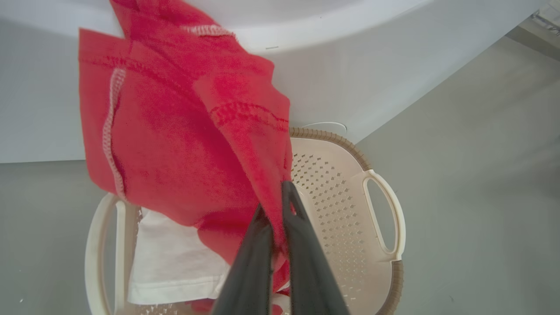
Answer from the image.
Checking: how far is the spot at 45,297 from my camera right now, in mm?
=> About 261 mm from the camera.
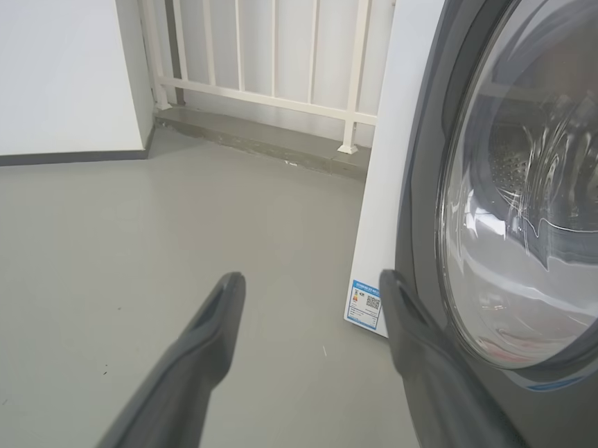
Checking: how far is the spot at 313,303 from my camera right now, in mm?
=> About 836 mm from the camera.
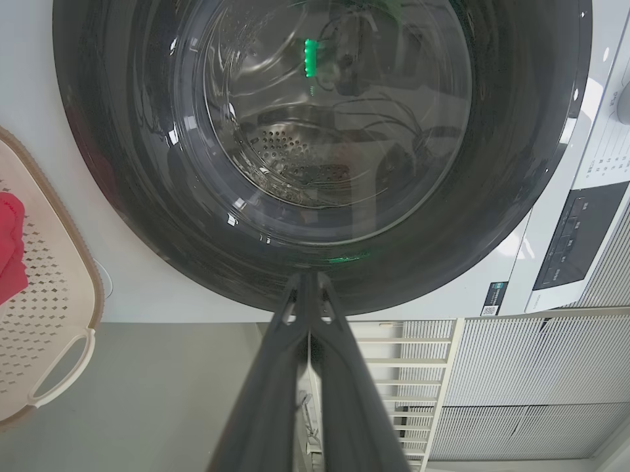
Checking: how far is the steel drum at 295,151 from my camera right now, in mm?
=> About 416 mm from the camera.
